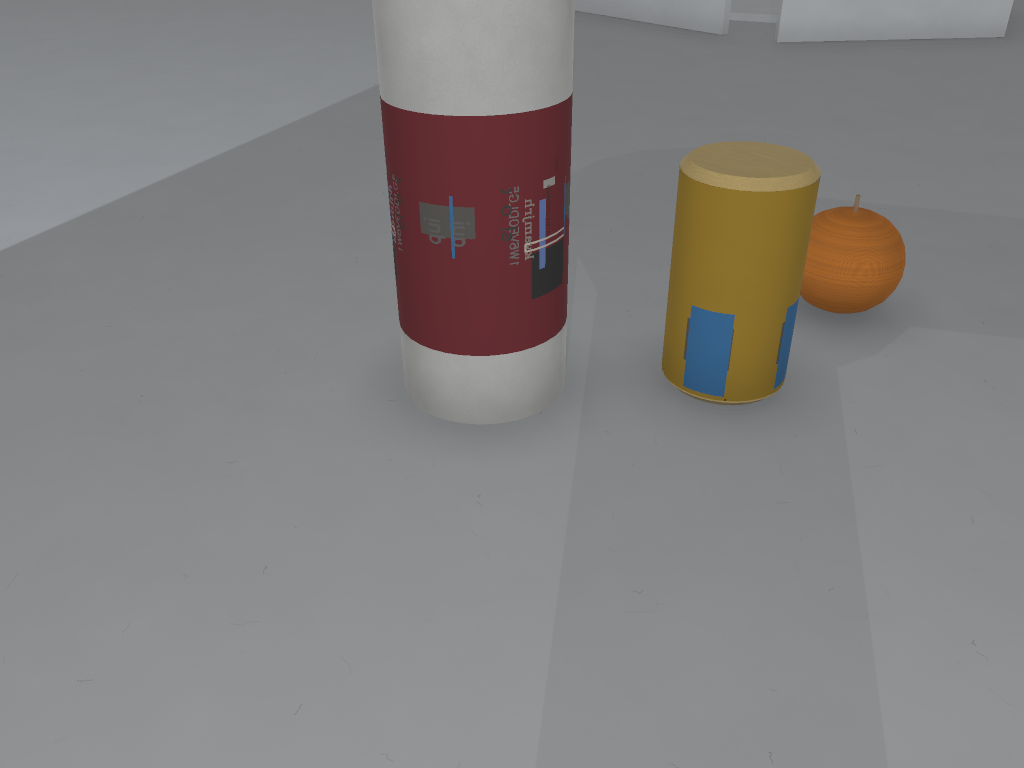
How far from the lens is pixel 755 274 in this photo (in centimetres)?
42.0

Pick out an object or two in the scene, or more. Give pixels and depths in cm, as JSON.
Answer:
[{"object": "can", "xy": [737, 269], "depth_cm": 42.0}]

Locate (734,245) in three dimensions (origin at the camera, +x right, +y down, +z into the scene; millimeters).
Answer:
(104, -65, 415)

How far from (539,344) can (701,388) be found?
0.294 feet

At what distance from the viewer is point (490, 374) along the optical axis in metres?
0.435

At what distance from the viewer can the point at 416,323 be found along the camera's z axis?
43.6 centimetres

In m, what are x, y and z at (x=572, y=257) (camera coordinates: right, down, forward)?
(0.043, -0.090, 0.631)

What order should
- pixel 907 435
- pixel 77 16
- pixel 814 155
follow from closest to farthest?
pixel 907 435 → pixel 814 155 → pixel 77 16

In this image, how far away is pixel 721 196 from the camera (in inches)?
15.99

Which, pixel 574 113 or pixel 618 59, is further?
pixel 618 59

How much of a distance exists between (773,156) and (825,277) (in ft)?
0.396

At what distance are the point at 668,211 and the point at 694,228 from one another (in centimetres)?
29.4

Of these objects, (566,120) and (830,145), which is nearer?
(566,120)

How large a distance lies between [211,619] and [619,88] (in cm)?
88.6

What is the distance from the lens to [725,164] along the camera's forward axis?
0.417 m

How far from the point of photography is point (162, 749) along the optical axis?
29.0 centimetres

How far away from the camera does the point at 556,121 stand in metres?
0.389

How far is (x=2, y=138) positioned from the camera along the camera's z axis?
90.6 cm
